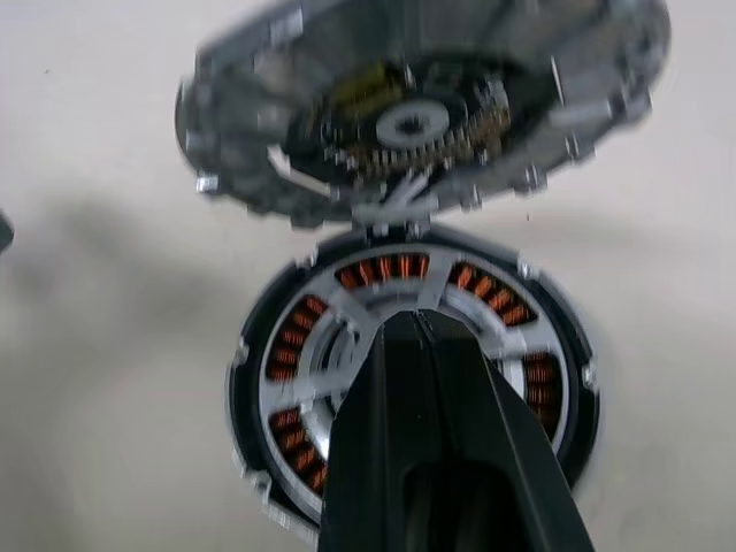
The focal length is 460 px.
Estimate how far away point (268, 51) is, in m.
0.067
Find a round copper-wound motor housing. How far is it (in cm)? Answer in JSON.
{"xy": [303, 336], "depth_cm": 12.0}
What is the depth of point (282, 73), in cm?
7.2
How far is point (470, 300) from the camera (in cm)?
11.9
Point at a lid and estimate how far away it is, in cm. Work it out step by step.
Pixel: (369, 112)
Edge pixels: (176, 113), (646, 113)
Size in the image = 646 - 176 = 470 px
True size ≈ 9.1 cm
Depth = focal length × true size / size in the image = 460 × 9.1 / 470 = 8.9 cm
